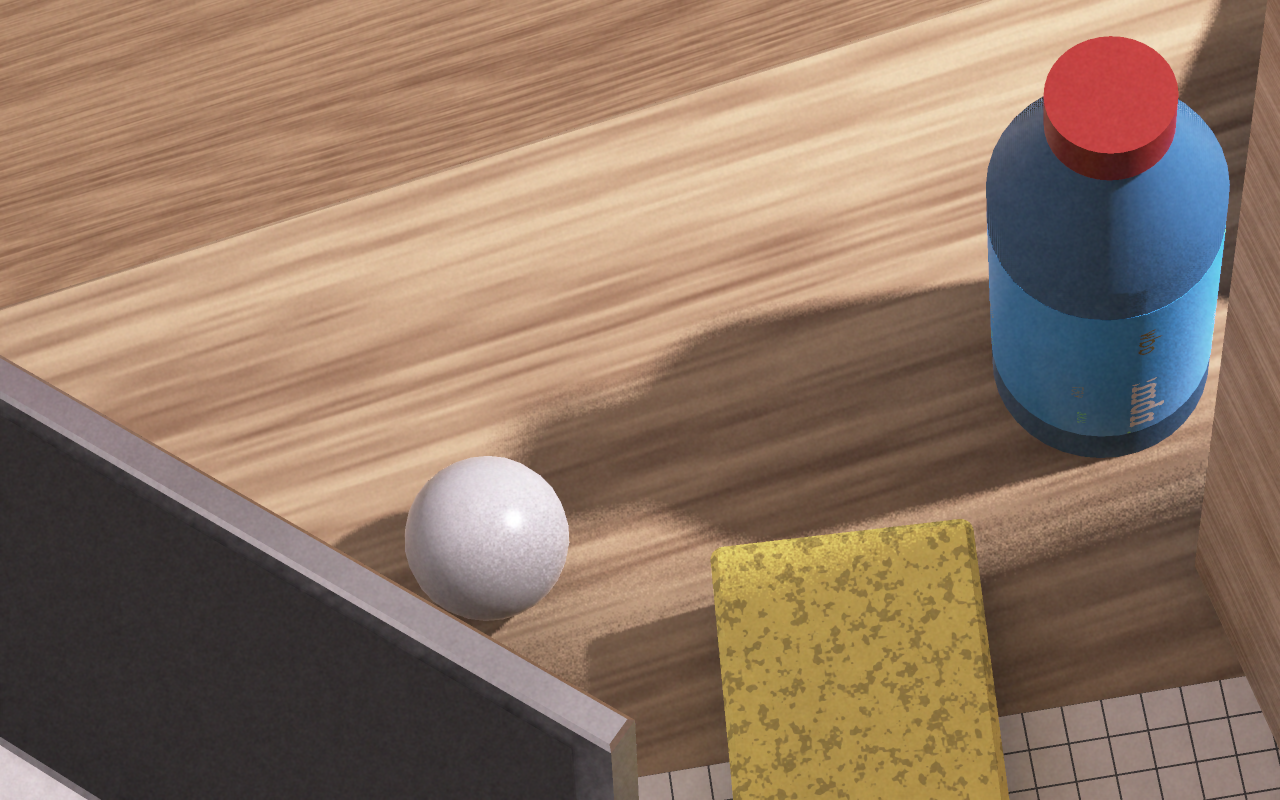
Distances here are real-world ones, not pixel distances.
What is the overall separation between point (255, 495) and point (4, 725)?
0.097 metres

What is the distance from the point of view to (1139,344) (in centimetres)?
74.5

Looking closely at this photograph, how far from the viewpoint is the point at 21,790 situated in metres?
0.794

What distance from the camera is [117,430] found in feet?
1.958

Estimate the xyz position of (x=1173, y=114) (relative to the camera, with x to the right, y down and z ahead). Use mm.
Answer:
(119, -64, 684)

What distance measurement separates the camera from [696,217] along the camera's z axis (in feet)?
2.794

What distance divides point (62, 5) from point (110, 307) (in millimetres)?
982

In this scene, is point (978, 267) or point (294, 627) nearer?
point (294, 627)

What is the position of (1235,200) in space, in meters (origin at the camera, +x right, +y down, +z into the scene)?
(0.162, -0.054, 0.834)

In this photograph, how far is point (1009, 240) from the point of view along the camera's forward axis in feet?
2.374

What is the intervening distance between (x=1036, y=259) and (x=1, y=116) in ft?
3.816

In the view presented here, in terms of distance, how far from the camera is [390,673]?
0.591 metres

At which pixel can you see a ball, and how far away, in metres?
(486, 538), 0.776 metres

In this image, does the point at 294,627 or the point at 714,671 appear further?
the point at 714,671

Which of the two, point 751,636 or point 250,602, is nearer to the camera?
point 250,602

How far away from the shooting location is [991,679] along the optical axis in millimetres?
748

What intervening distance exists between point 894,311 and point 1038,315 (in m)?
0.096

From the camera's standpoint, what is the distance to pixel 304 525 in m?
0.829
